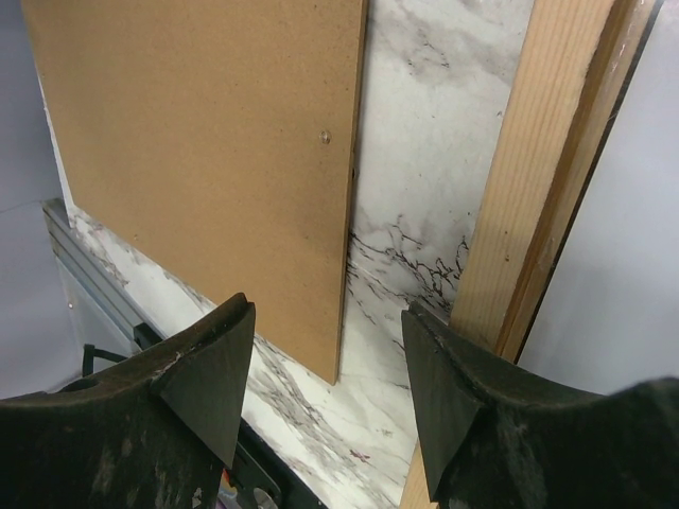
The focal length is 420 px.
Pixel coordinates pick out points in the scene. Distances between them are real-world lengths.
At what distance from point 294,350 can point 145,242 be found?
151 mm

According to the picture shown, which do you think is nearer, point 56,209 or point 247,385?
point 247,385

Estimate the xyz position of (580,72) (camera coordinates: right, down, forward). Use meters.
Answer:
(0.049, -0.038, 0.084)

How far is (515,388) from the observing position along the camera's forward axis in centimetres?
7.2

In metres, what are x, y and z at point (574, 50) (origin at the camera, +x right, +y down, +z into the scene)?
(0.047, -0.042, 0.084)

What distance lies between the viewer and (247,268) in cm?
22.5

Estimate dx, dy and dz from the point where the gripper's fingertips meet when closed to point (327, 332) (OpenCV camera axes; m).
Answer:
(-0.002, 0.016, 0.049)

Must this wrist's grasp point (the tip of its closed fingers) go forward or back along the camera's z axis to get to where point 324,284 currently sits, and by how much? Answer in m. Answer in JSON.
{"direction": "forward", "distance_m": 0.039}

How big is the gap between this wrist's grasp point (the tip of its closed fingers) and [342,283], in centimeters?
3.2

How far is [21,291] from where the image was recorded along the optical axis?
481 millimetres

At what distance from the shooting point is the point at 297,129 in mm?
165

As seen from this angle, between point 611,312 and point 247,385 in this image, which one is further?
point 247,385

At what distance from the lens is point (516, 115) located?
9.5 centimetres

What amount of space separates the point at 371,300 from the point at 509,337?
6.2 centimetres

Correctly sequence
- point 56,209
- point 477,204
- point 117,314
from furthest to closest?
point 56,209 > point 117,314 > point 477,204

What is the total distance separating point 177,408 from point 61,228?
46.4 centimetres

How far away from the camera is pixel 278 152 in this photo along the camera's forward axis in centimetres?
17.7

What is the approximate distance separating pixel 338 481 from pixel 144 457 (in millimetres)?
207

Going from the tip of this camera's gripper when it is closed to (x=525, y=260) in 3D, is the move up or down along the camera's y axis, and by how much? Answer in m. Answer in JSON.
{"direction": "up", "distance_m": 0.019}

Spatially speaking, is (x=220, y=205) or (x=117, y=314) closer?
(x=220, y=205)

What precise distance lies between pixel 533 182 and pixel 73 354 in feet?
2.18

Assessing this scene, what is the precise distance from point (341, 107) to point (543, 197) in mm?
80

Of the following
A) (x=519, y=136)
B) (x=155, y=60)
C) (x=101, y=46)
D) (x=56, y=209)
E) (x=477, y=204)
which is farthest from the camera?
(x=56, y=209)

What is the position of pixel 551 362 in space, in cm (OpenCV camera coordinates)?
(6.6, 3.3, 13.1)

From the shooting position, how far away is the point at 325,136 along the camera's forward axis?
15.7 centimetres

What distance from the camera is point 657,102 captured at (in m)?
0.09

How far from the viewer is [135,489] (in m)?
0.07
